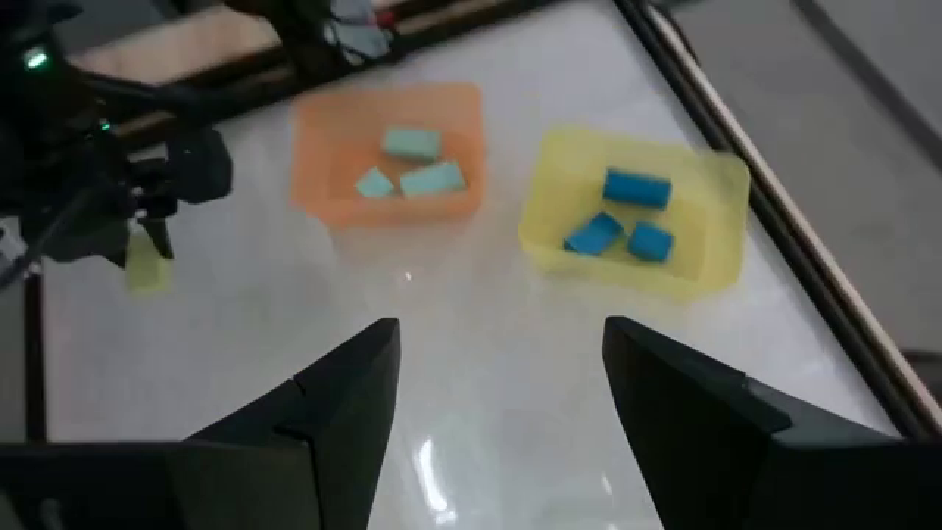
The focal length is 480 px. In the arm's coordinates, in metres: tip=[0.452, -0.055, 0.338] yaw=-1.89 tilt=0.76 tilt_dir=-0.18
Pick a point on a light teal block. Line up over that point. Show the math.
Light teal block: pixel (436, 178)
Going straight down, the gripper lands at: (531, 431)
Gap right in the picture ≈ -0.085 m
Gap up in the picture ≈ 0.237 m
Picture right, in the arm's axes = (cos(yaw), sin(yaw)) = (cos(-1.89), sin(-1.89)) = (-0.314, -0.949)
Picture up, in the arm's axes = (-sin(yaw), cos(yaw)) = (0.949, -0.314)
Move = gap right × picture right + gap up × picture up = -0.085 × (-0.314, -0.949) + 0.237 × (0.949, -0.314) = (0.252, 0.006) m
Goal = tip + move = (0.452, -0.055) + (0.252, 0.006) = (0.704, -0.049) m
Distance to move = √(0.252² + 0.006²) = 0.252 m
Already lined up (within 0.02 m)? 0.252 ≥ 0.02, so no
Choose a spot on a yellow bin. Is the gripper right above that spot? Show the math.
Yellow bin: pixel (708, 208)
Going straight down, the gripper lands at: (531, 431)
Gap right in the picture ≈ 0.185 m
Gap up in the picture ≈ 0.210 m
Picture right, in the arm's axes = (cos(yaw), sin(yaw)) = (cos(-1.89), sin(-1.89)) = (-0.314, -0.949)
Picture up, in the arm's axes = (-sin(yaw), cos(yaw)) = (0.949, -0.314)
Move = gap right × picture right + gap up × picture up = 0.185 × (-0.314, -0.949) + 0.210 × (0.949, -0.314) = (0.141, -0.242) m
Goal = tip + move = (0.452, -0.055) + (0.141, -0.242) = (0.593, -0.297) m
Distance to move = √(0.141² + (-0.242)²) = 0.280 m
Lined up (within 0.02 m)? 0.280 ≥ 0.02, so no
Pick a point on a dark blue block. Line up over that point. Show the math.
Dark blue block: pixel (633, 189)
Going straight down, the gripper lands at: (531, 431)
Gap right in the picture ≈ 0.108 m
Gap up in the picture ≈ 0.219 m
Picture right, in the arm's axes = (cos(yaw), sin(yaw)) = (cos(-1.89), sin(-1.89)) = (-0.314, -0.949)
Picture up, in the arm's axes = (-sin(yaw), cos(yaw)) = (0.949, -0.314)
Move = gap right × picture right + gap up × picture up = 0.108 × (-0.314, -0.949) + 0.219 × (0.949, -0.314) = (0.174, -0.171) m
Goal = tip + move = (0.452, -0.055) + (0.174, -0.171) = (0.626, -0.226) m
Distance to move = √(0.174² + (-0.171)²) = 0.244 m
Already lined up (within 0.02 m)? 0.244 ≥ 0.02, so no
